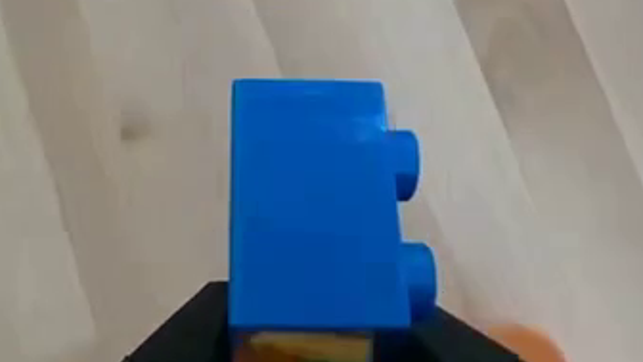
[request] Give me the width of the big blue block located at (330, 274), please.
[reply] 1.9 cm
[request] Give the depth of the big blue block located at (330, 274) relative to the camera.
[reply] 6.9 cm
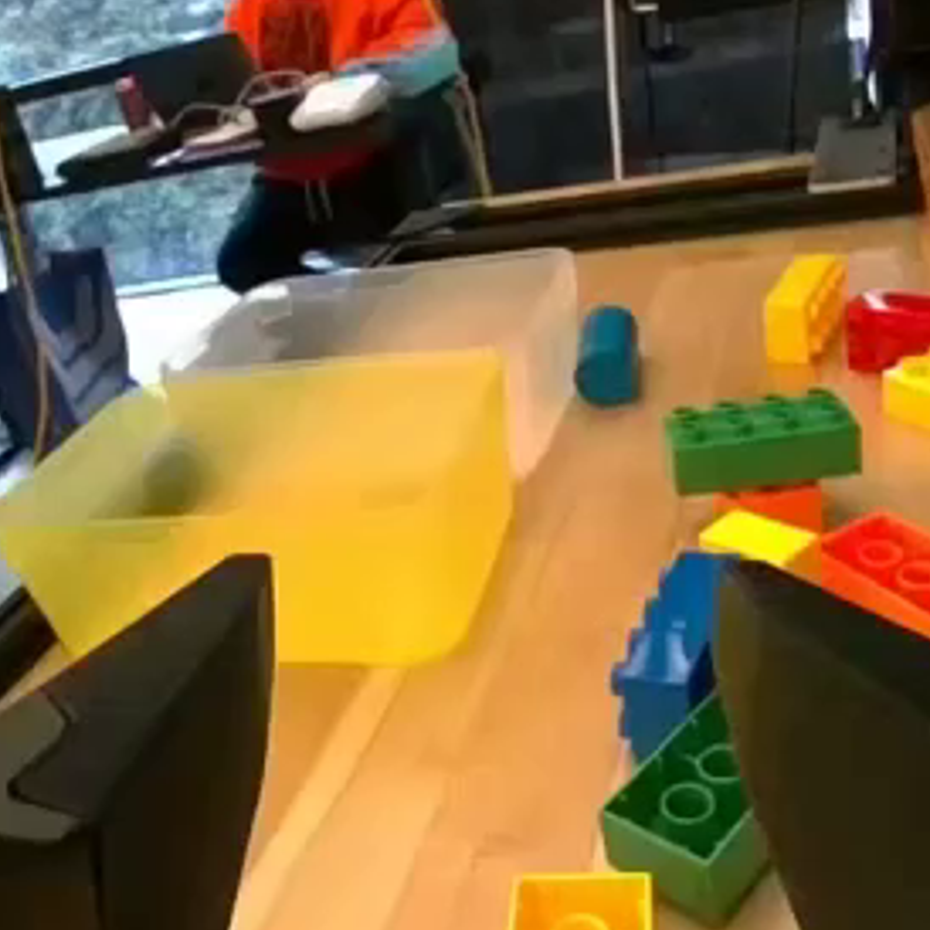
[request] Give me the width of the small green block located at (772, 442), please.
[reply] 3.2 cm
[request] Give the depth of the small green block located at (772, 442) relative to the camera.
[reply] 38.2 cm
